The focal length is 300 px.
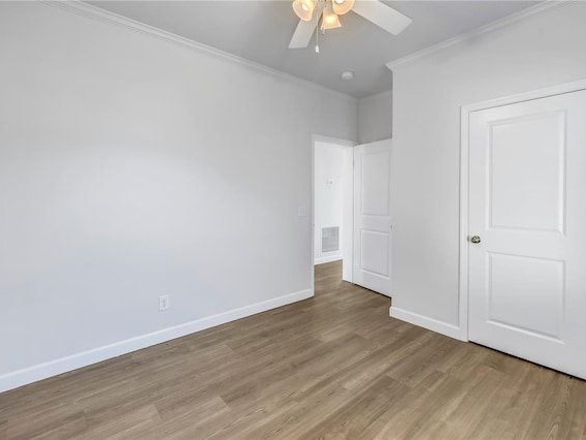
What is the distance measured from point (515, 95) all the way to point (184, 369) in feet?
10.9

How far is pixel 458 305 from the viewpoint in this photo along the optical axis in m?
2.68

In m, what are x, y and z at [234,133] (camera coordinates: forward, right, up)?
(3.13, -0.59, 0.89)

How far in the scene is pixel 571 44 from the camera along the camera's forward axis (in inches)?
79.9

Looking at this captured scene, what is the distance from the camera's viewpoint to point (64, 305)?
2321 millimetres

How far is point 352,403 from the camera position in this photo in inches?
74.0

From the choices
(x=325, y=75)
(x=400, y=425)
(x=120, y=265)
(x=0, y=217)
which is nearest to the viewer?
(x=400, y=425)

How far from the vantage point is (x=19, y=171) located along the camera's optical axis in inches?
84.4

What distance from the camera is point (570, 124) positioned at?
203 centimetres

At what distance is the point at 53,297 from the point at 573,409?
3540 millimetres

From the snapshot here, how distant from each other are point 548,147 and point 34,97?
369cm

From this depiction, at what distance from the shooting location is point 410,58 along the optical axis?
116 inches

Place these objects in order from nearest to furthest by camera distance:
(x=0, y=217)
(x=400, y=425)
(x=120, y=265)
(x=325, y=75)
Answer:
(x=400, y=425) < (x=0, y=217) < (x=120, y=265) < (x=325, y=75)

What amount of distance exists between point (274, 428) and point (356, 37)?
3015mm

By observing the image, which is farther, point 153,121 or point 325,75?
point 325,75

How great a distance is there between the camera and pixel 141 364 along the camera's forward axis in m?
2.42

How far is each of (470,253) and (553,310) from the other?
2.23 feet

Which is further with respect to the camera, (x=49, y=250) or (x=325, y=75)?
(x=325, y=75)

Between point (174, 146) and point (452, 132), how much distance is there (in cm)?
252

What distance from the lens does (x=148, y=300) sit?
106 inches

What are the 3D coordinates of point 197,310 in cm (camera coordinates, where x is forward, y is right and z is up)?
(296, -92, -88)

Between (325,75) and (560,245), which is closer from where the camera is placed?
(560,245)

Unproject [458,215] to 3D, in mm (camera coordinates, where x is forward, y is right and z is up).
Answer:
(2657, 1507, 42)
